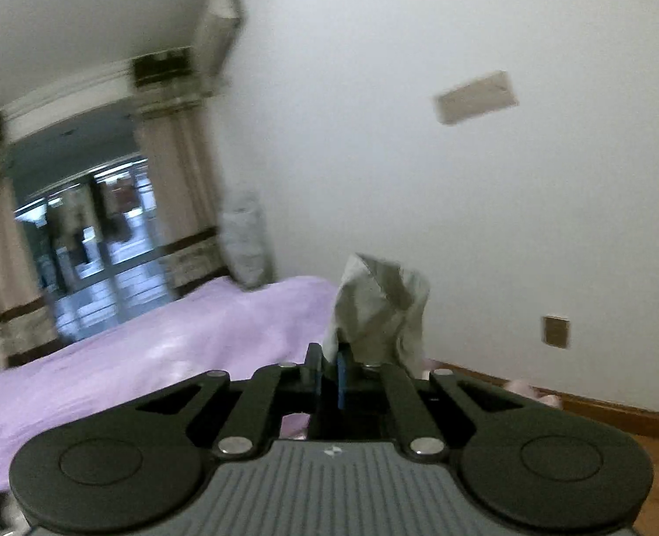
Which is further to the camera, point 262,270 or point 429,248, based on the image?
point 262,270

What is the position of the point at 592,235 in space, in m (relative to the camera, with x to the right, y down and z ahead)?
(0.629, -0.082, 0.591)

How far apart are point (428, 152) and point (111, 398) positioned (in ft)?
3.393

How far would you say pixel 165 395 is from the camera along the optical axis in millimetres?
71

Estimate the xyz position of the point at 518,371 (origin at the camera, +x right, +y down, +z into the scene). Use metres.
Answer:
(0.616, 0.335, 0.901)

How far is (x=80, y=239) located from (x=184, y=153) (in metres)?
1.355

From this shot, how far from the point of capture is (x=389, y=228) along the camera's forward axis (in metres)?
1.210

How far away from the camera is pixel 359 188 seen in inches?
50.19

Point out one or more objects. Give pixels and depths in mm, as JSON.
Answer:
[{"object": "white wall", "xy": [461, 198], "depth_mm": 893}]

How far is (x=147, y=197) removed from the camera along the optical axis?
9.046 ft

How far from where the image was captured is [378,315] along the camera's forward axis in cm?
14.1

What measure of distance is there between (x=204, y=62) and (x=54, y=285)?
2378 mm

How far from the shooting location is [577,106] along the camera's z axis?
519mm

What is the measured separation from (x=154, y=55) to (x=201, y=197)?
1370 mm

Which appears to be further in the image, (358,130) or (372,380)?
(358,130)

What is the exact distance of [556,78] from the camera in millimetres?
529

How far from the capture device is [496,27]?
0.584 m

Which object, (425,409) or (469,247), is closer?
(425,409)
